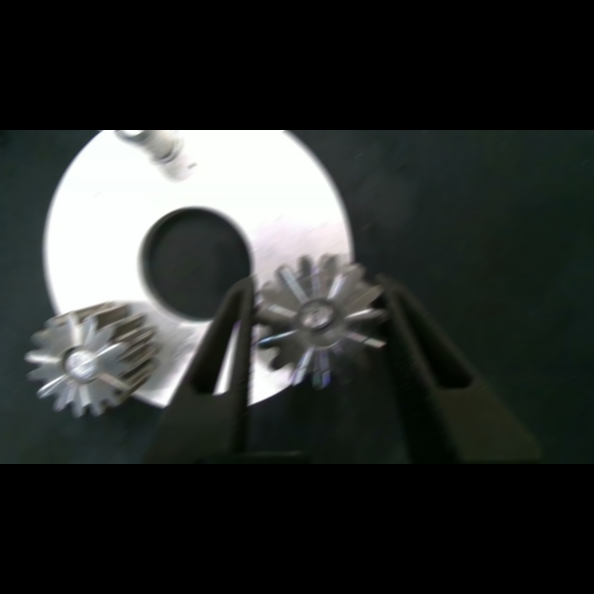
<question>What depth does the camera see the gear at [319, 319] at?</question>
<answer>About 102 millimetres</answer>
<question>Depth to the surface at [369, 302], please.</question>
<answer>About 104 millimetres</answer>
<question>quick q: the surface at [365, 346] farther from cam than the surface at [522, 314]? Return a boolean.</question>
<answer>False</answer>
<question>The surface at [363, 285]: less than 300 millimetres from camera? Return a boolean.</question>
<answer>True</answer>
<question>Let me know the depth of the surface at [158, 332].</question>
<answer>About 156 millimetres</answer>
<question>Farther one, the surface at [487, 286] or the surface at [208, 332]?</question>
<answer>The surface at [487, 286]</answer>
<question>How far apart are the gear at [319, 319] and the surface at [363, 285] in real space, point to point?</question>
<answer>About 17 millimetres</answer>
